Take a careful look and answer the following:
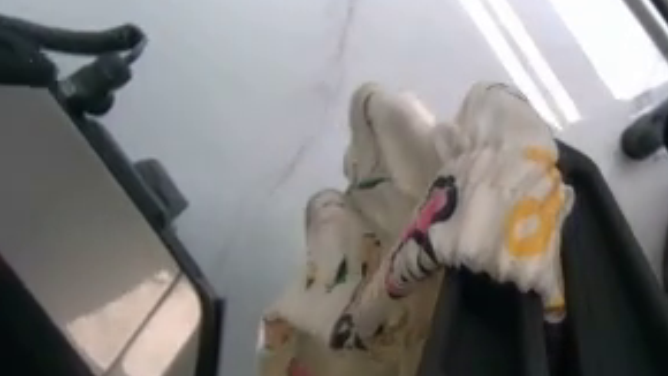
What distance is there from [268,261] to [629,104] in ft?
1.463

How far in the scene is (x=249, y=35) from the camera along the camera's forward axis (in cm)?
82.1

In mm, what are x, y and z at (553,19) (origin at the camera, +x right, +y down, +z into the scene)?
(254, -195, 828)

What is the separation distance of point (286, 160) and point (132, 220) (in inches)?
10.54

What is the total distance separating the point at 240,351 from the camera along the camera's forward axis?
0.805m

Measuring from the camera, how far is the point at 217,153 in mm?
815

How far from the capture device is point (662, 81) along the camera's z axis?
2.708ft

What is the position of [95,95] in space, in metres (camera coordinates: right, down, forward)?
(-0.179, -0.072, 0.615)

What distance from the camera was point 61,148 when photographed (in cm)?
57.7

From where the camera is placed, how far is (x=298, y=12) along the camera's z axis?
0.823m

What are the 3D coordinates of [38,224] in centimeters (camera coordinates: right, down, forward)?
(-20.4, 2.6, 56.9)

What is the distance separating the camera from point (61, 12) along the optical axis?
814 mm

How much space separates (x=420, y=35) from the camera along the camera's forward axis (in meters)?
0.825

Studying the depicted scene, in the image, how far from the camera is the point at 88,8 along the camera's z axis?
0.817m
